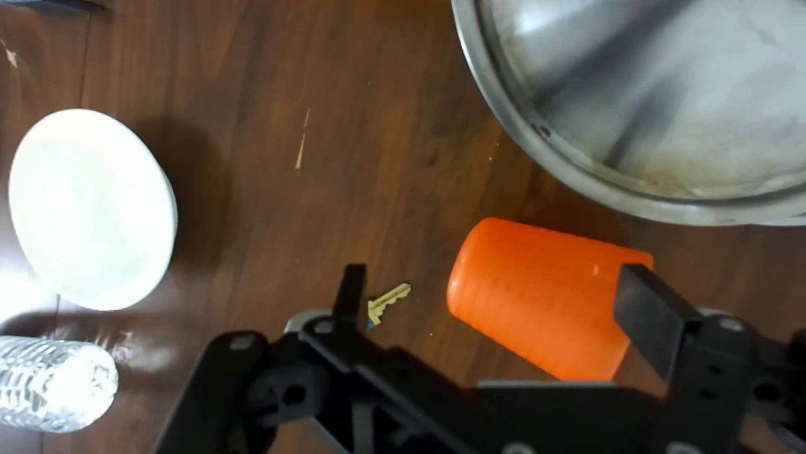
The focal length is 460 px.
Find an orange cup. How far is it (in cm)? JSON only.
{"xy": [533, 275], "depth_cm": 22.1}
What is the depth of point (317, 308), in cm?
32.2
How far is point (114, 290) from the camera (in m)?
0.329
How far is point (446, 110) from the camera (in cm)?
27.7
